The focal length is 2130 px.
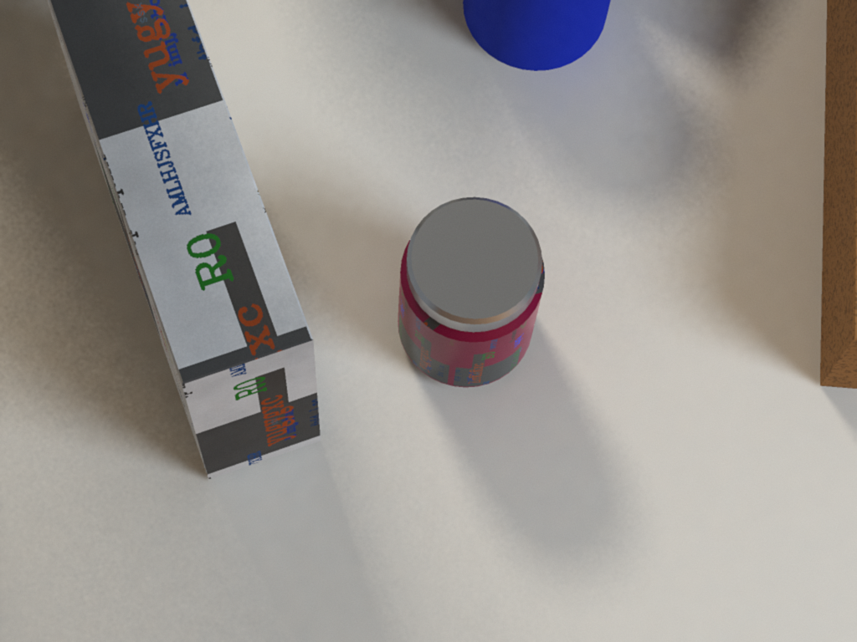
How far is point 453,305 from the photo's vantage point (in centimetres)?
94.8

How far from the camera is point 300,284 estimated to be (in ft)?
3.453

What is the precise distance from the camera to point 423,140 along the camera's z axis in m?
1.079

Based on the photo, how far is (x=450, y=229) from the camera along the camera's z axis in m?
0.959

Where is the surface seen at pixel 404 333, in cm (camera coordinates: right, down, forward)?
(-1.1, 0.6, 101.6)

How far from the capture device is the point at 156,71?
910 mm

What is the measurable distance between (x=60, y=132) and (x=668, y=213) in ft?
1.014

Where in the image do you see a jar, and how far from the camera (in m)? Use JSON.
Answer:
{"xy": [469, 292], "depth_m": 0.950}

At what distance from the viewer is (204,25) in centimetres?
109.5

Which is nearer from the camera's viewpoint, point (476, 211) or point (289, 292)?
point (289, 292)

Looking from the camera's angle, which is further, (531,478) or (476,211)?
(531,478)

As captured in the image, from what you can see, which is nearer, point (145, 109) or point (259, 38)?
point (145, 109)

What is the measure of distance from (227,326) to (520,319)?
0.154 meters

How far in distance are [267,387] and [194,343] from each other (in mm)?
53

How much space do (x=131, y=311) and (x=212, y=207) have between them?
170 millimetres

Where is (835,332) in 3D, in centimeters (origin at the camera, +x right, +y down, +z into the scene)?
(19.4, 0.5, 101.5)

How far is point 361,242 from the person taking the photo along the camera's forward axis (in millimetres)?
1060

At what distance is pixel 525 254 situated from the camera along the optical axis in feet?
3.137
